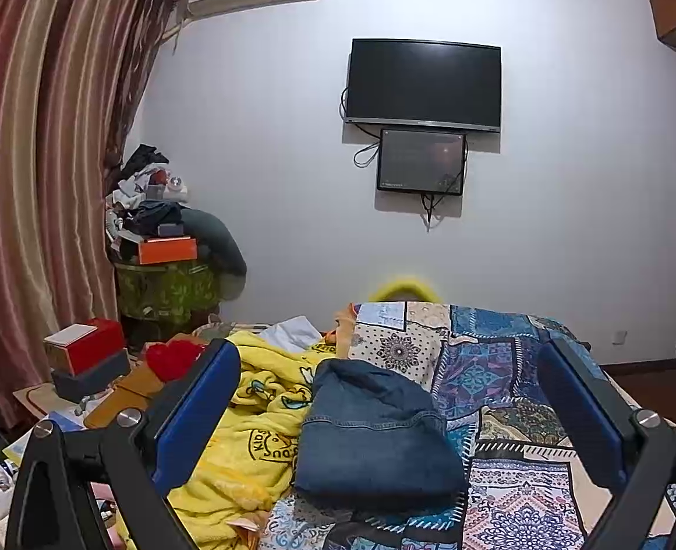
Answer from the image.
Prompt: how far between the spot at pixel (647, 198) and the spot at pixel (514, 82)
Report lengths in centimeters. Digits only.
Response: 99.4

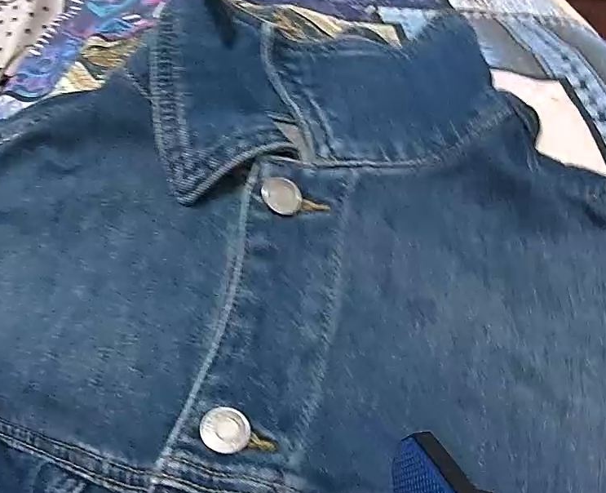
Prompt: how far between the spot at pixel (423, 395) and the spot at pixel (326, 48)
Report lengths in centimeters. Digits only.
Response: 17.4

